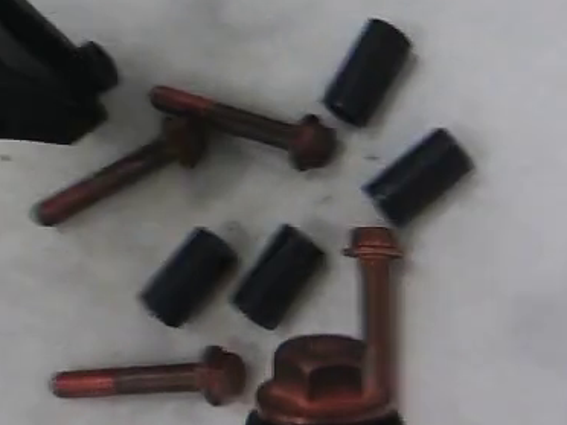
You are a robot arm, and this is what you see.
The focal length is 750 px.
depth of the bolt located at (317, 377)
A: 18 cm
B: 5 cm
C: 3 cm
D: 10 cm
D
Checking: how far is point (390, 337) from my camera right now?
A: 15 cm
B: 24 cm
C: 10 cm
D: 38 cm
B
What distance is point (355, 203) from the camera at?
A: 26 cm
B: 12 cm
A
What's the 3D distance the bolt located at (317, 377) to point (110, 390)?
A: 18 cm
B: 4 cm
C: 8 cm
A
